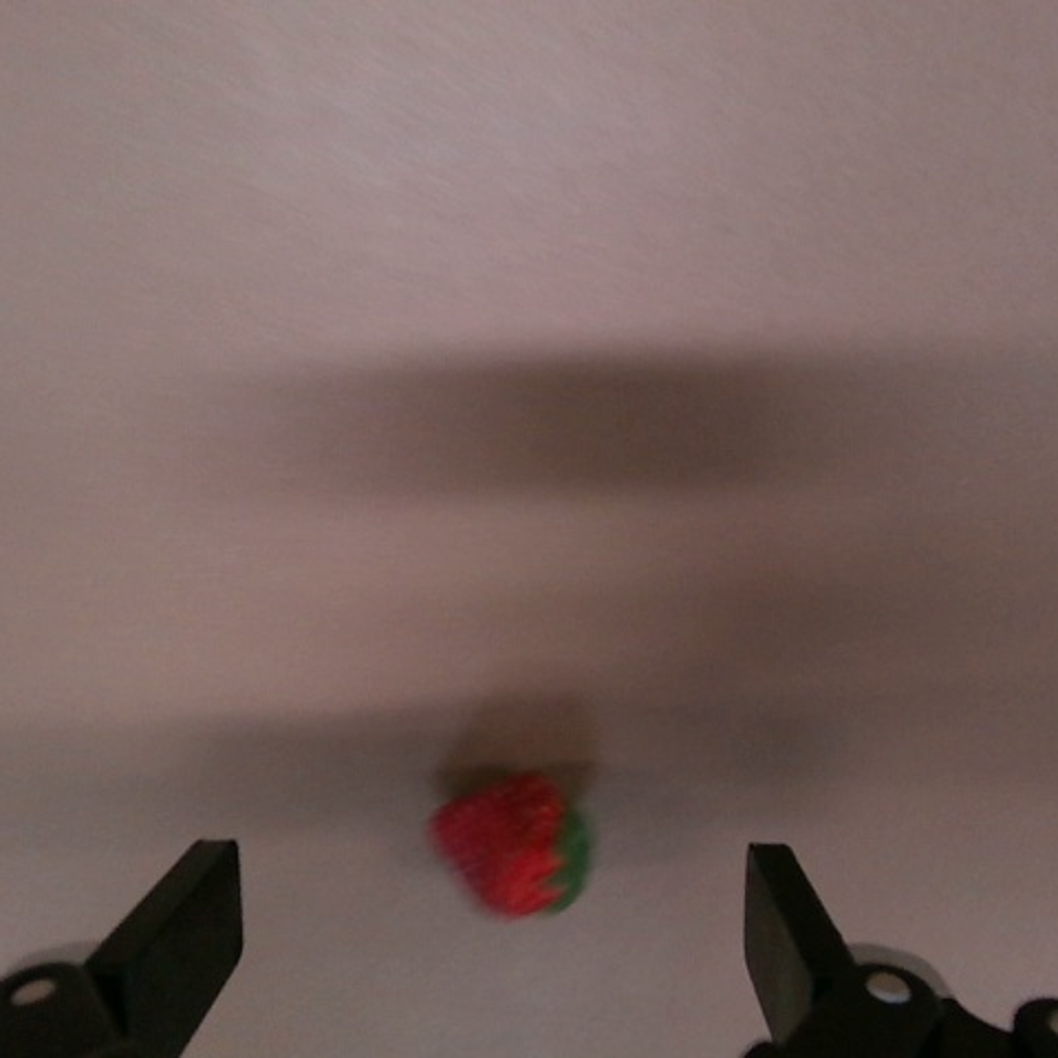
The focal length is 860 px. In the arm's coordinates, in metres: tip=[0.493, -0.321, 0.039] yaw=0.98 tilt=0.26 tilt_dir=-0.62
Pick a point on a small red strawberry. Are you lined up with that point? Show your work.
Small red strawberry: at (514, 838)
Going straight down, the gripper lands at: (506, 736)
Offset right in the image ≈ 0.002 m
Offset up in the image ≈ -0.016 m
Image right, in the arm's axes = (cos(yaw), sin(yaw)) = (cos(0.98), sin(0.98)) = (0.557, 0.830)
Image up, in the arm's axes = (-sin(yaw), cos(yaw)) = (-0.830, 0.557)
Move = offset right × image right + offset up × image up = 0.002 × (0.557, 0.830) + (-0.016) × (-0.830, 0.557) = (0.014, -0.007) m
Target = tip + move = (0.493, -0.321) + (0.014, -0.007) = (0.507, -0.328) m
Length of the move = √(0.014² + (-0.007)²) = 0.016 m
Lined up (within 0.02 m)? 0.016 < 0.02, so yes
